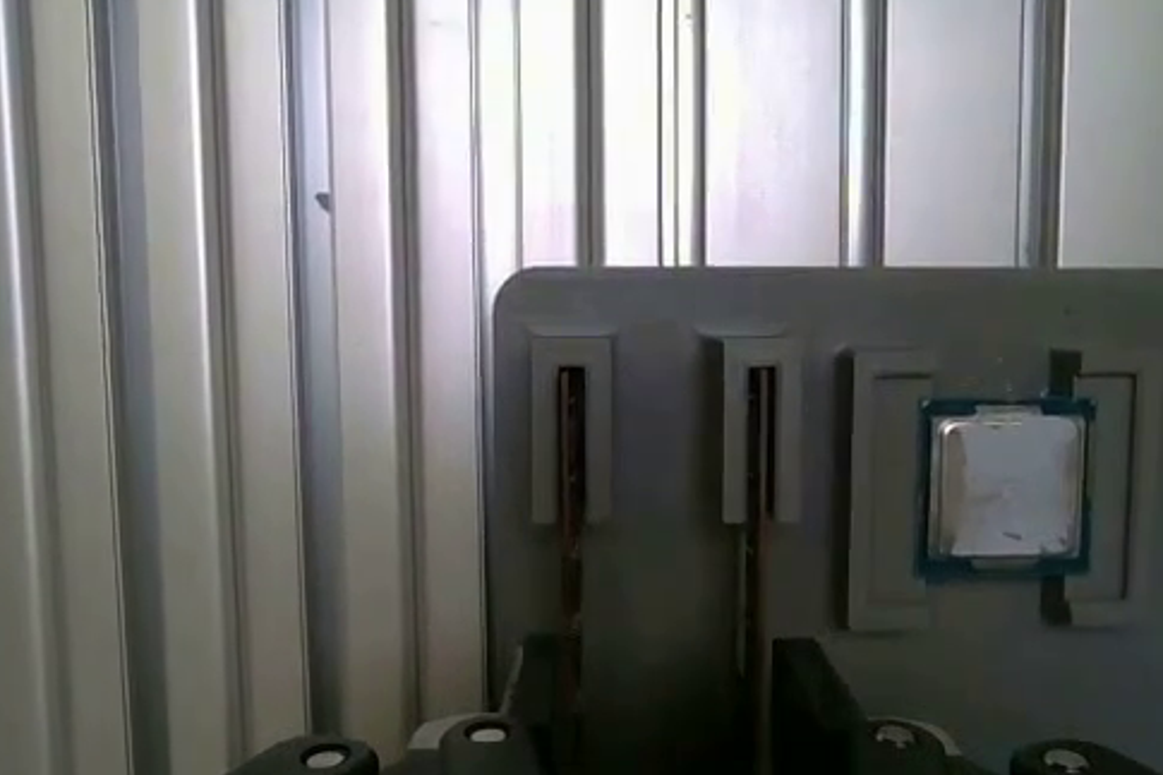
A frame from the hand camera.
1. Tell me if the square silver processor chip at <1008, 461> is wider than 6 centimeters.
No
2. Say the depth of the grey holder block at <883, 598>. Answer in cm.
Approx. 19.6 centimeters
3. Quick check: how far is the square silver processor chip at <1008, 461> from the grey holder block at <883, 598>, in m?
Approx. 0.037 meters
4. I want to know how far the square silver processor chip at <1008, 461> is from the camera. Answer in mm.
Approx. 190 millimeters
